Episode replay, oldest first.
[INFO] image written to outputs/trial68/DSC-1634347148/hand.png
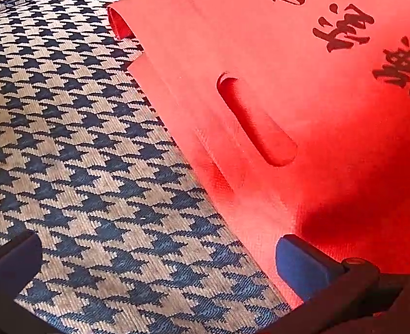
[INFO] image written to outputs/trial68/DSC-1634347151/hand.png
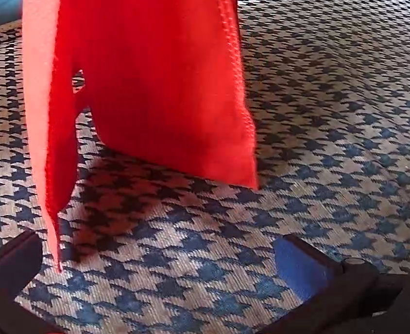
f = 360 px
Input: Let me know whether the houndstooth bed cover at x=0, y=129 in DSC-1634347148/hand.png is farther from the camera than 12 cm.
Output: Yes.
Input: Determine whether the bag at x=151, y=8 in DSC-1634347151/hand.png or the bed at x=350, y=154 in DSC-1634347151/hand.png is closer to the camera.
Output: The bag.
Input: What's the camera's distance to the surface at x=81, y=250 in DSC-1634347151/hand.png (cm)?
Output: 21.3 cm.
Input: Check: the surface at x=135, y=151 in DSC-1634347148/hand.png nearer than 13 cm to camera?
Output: No.
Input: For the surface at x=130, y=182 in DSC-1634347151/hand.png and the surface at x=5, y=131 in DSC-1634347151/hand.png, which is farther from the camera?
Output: The surface at x=5, y=131 in DSC-1634347151/hand.png.
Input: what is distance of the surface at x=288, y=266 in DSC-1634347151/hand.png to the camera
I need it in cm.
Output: 12.8 cm.
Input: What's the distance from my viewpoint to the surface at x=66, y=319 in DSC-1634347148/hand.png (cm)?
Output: 16.3 cm.
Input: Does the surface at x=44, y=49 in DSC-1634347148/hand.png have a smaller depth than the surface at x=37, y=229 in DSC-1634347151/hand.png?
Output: No.
